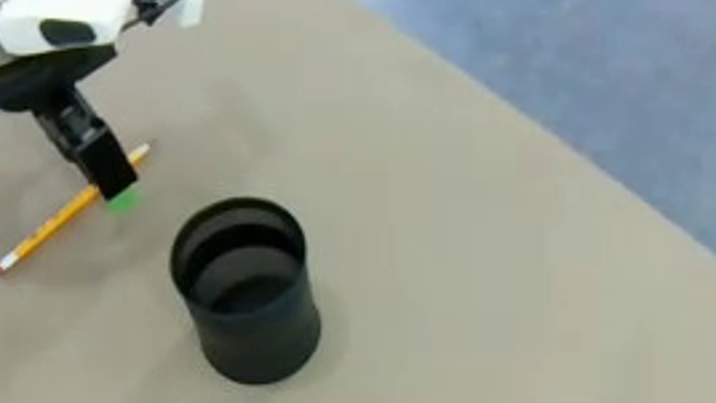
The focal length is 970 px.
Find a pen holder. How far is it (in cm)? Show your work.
Location: (239, 254)
Endpoints: (228, 202), (260, 383)
Span in the image = √((260 − 228)² + (383 − 202)²) = 184 px
Real span ≈ 11.8 cm
Distance = focal length × real span / span in the image = 970 × 11.8 / 184 = 62.2 cm
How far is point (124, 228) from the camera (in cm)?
70.6
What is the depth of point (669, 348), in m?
0.616
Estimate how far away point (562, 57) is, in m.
1.965
